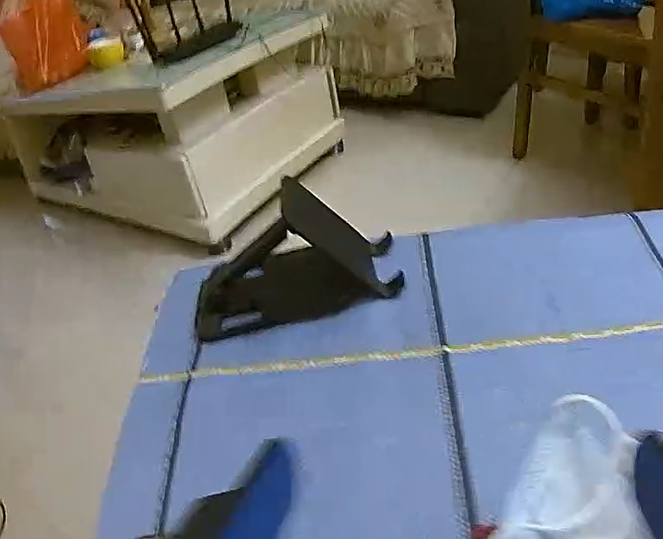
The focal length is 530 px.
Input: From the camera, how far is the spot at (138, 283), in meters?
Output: About 1.290 meters.
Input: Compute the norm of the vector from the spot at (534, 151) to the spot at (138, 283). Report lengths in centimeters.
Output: Approximately 113.7 centimeters.
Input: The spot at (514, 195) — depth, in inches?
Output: Roughly 49.4 inches.
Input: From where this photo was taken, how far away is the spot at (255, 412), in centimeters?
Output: About 30.3 centimeters from the camera.
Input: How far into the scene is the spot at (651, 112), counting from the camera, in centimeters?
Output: 75.5 centimeters, roughly.
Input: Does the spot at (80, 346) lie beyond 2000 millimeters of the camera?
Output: no
